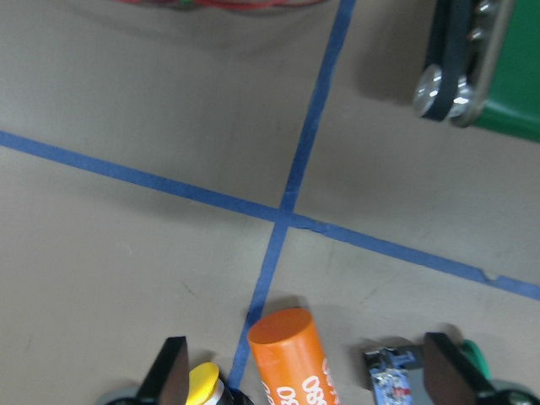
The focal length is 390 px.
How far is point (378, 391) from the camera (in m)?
0.272
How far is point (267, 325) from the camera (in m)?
0.264
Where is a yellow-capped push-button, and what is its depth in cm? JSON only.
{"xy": [202, 383], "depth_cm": 26.6}
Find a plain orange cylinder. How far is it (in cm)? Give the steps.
Location: (291, 359)
Edges: (259, 372), (324, 352)
Size in the image = √((324 - 259)² + (372 - 352)²) = 68 px
Actual size ≈ 4.4 cm
Depth = focal length × actual size / size in the image = 390 × 4.4 / 68 = 25.2 cm
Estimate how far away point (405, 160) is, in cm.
25.4
